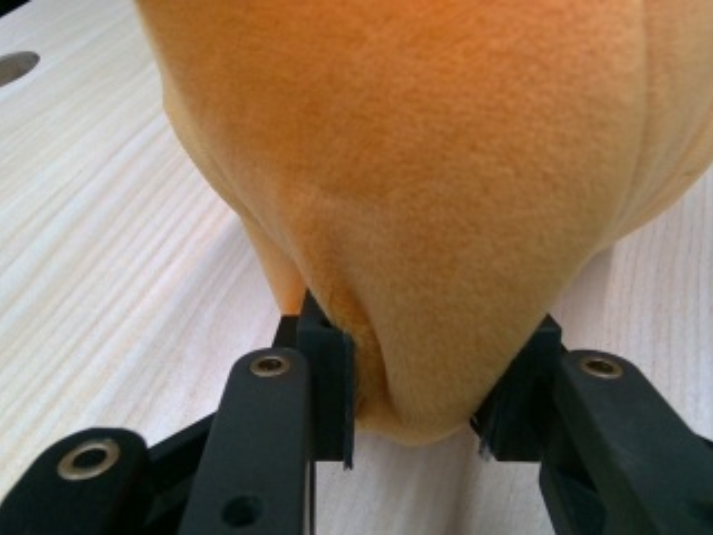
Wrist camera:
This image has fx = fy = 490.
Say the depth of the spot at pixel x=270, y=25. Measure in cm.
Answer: 6.1
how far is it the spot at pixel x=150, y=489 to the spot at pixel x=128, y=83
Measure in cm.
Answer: 25.8
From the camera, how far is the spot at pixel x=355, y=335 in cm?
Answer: 7.8
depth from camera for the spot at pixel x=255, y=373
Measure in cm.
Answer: 7.1
